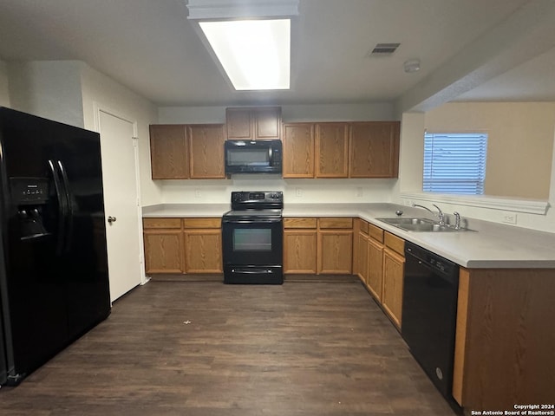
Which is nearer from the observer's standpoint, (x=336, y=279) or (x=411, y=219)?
(x=411, y=219)

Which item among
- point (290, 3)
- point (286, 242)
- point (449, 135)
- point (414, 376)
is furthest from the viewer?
point (449, 135)

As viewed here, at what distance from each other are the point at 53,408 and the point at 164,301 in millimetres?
1422

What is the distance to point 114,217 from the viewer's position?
9.42 feet

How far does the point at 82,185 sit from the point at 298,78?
2.24 metres

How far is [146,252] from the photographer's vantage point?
3490mm

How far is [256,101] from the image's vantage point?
3.68 m

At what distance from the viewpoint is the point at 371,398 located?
5.29 ft

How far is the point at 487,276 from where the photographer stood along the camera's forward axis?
1.37 meters

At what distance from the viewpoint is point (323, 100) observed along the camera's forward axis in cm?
367

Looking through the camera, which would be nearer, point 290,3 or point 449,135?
point 290,3

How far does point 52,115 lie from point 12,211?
124 cm

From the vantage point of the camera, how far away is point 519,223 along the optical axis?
1814 mm

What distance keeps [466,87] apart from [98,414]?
3645 mm

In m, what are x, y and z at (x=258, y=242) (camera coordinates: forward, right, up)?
(3.40, -0.24, -0.43)

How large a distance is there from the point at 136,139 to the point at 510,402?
4.00m

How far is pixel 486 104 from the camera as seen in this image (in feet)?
13.4

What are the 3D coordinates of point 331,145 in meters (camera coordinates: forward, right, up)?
(3.65, 0.73, 0.85)

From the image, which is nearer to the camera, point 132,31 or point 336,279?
point 132,31

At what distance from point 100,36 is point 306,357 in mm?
2839

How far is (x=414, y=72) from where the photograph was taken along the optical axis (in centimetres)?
264

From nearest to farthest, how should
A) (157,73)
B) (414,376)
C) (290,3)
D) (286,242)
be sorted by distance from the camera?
(290,3) → (414,376) → (157,73) → (286,242)

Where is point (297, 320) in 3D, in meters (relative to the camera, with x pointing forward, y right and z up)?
(2.52, 0.19, -1.05)
